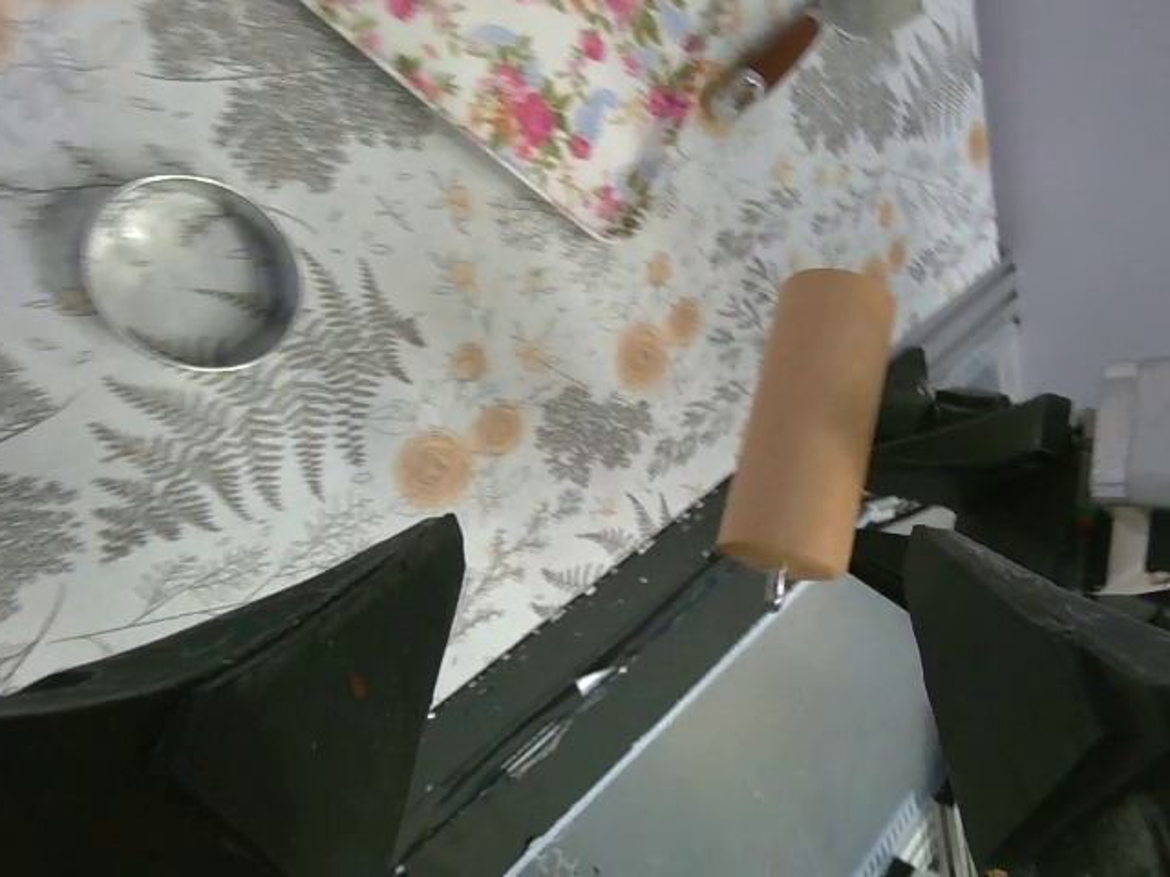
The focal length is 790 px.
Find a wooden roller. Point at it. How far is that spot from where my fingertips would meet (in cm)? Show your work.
Where the fingertips would meet: at (683, 546), depth ≈ 14.9 cm
Wooden roller: at (796, 492), depth ≈ 23.0 cm
Ahead = object depth − fingertip depth = 23.0 − 14.9 = 8.1 cm
Right of the fingertips ≈ 3.2 cm
Down from the fingertips ≈ -0.5 cm
Total distance = √(ahead² + right² + down²) = √(8.1² + 3.2² + (-0.5)²) = 8.7 cm
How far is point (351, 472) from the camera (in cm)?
36.2
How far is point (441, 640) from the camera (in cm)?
13.8
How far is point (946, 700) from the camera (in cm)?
13.1
